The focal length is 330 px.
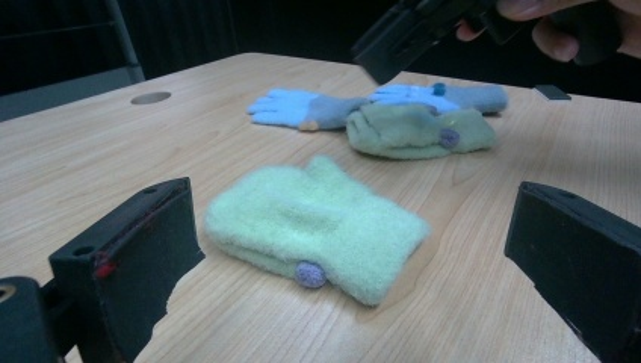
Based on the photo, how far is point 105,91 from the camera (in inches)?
59.87

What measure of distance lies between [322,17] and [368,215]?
0.631 metres

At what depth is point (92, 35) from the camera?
1.438 m

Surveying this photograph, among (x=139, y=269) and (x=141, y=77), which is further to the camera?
(x=141, y=77)

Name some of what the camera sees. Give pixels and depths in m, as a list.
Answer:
- mitten [318, 223]: 0.171 m

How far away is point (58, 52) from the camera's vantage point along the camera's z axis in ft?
4.481

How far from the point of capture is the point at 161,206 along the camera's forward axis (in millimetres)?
77

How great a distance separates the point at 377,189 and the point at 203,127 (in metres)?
0.199

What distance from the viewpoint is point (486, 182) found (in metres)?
0.226

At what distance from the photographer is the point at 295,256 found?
156mm

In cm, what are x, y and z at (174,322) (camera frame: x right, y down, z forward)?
(-6.5, 6.4, 14.6)

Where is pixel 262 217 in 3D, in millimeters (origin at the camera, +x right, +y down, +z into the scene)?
(-30, 19, 172)

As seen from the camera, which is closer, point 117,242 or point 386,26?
point 117,242

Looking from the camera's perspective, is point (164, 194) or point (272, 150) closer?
point (164, 194)

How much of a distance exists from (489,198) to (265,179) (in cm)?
14.3

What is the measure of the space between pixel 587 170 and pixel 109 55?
182.6 centimetres

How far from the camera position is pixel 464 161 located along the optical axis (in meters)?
0.252

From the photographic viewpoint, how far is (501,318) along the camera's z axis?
0.460 ft
